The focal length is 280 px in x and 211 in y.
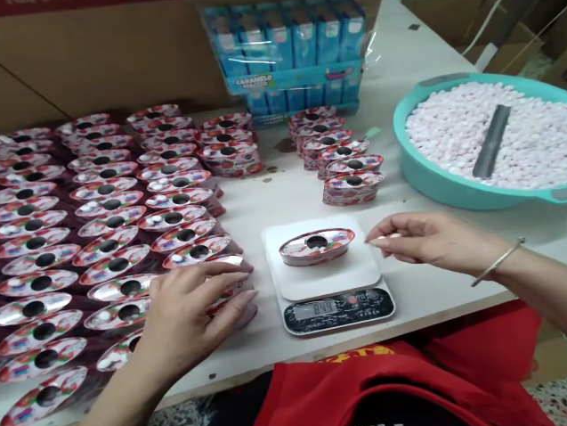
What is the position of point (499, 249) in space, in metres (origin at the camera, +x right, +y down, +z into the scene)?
(0.162, 0.036, 0.189)

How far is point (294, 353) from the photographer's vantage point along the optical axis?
1.071 ft

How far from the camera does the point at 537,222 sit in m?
0.391

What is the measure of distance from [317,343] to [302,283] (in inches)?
3.98

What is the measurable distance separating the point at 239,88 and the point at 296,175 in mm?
188

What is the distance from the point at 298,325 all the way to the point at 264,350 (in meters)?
0.062

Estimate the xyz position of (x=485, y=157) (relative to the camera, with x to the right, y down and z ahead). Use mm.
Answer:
(278, -100, 367)

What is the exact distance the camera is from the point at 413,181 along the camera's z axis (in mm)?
449

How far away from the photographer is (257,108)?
526 millimetres

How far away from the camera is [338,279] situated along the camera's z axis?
13.65 inches

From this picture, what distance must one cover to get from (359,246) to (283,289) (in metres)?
0.126

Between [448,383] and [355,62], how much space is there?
53.7 cm

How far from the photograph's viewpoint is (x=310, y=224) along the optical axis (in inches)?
15.57

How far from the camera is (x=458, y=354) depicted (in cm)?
34.8

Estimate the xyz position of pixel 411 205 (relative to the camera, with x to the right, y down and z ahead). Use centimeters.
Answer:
(20.8, -1.4, 43.5)

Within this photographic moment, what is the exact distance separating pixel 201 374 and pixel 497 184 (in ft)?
1.652

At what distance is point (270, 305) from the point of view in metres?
0.367

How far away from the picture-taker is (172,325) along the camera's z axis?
0.222 meters
